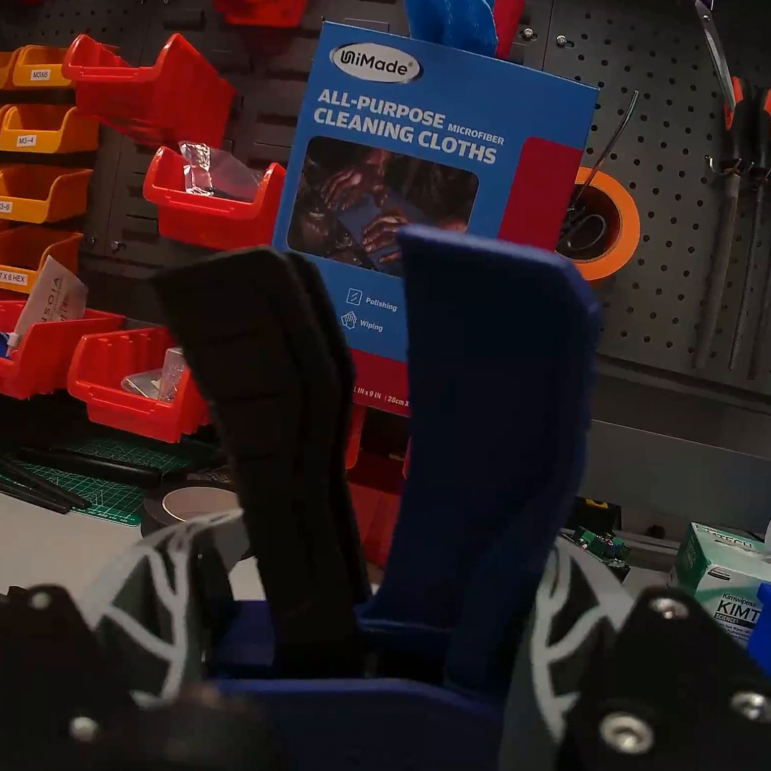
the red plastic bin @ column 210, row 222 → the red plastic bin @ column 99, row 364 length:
15.5 centimetres.
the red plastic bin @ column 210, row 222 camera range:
37.6 centimetres.
